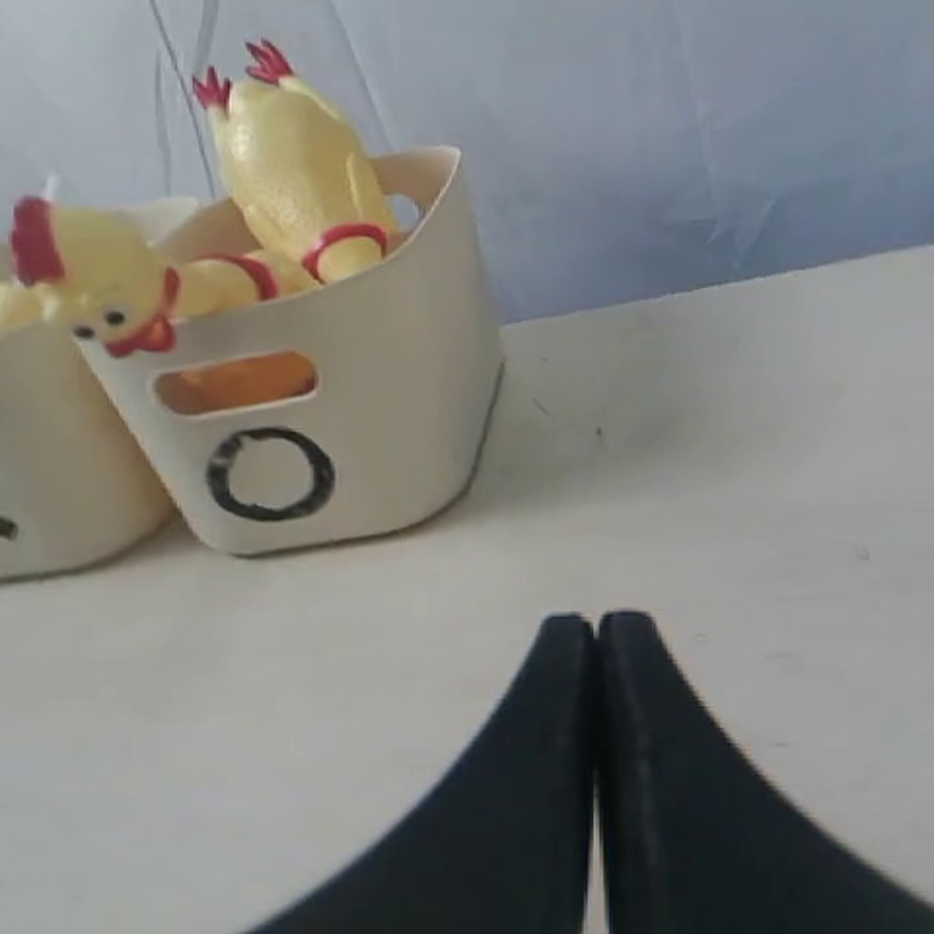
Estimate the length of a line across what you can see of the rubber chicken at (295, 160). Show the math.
Real size ≈ 8.4 cm
Endpoints: (229, 194), (355, 131)
Apparent size = sqrt((355 - 229)^2 + (194 - 131)^2) = 141 px
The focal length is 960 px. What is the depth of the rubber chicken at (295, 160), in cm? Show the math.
Depth = focal length * real size / apparent size = 960 * 8.4 / 141 = 57.2 cm
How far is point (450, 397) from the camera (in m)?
0.498
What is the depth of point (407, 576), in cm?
46.6
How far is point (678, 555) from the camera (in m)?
0.438
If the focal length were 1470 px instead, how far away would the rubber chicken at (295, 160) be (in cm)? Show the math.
Depth = focal length * real size / apparent size = 1470 * 8.4 / 141 = 87.6 cm
